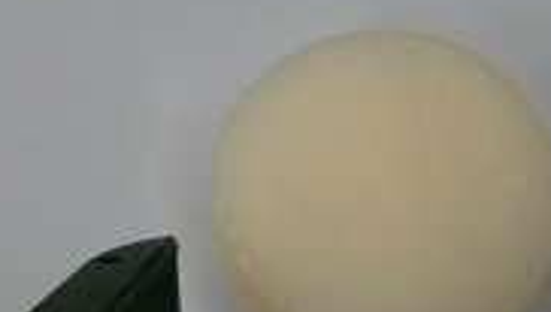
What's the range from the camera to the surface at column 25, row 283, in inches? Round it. 6 in
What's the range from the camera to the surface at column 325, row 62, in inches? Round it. 5 in
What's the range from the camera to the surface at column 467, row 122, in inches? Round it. 4 in
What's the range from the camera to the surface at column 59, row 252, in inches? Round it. 6 in
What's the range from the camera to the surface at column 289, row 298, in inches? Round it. 4 in
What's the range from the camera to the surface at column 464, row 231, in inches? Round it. 4 in
